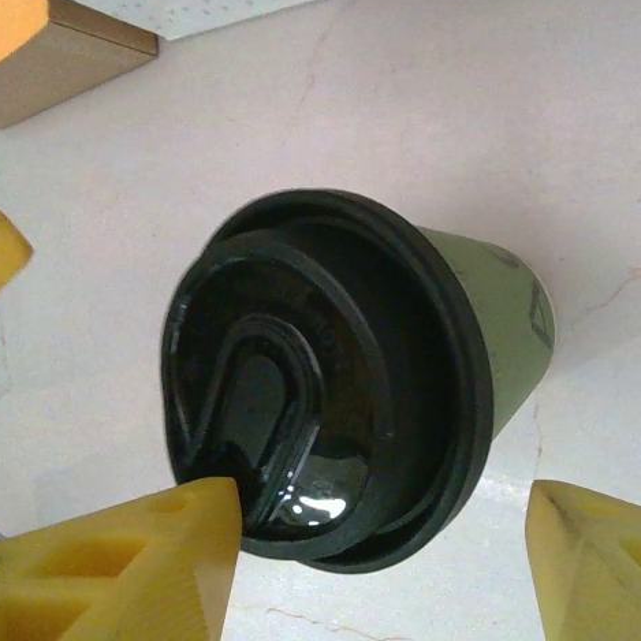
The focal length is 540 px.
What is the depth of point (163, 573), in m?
0.06
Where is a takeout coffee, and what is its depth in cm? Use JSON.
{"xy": [351, 383], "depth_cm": 10.3}
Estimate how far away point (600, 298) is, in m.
0.19
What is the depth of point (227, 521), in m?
0.09
